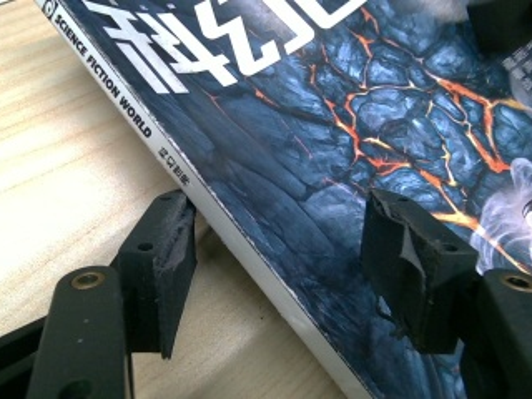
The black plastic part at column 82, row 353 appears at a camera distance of 5.5 cm.
